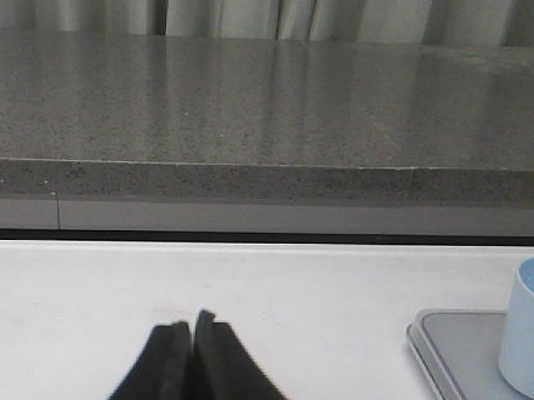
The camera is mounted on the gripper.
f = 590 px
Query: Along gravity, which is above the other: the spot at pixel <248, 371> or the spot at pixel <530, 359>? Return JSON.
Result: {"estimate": "spot at pixel <248, 371>"}
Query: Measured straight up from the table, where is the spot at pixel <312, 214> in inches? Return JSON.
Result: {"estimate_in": 1.3}
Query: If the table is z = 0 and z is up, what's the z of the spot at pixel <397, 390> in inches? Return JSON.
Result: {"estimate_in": 0.0}
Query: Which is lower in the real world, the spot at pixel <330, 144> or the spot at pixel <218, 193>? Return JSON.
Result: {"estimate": "spot at pixel <218, 193>"}
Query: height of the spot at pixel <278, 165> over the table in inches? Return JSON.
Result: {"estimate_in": 3.6}
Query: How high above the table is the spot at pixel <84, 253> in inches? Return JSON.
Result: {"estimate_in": 0.0}
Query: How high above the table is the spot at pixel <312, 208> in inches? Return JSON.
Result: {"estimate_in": 1.6}
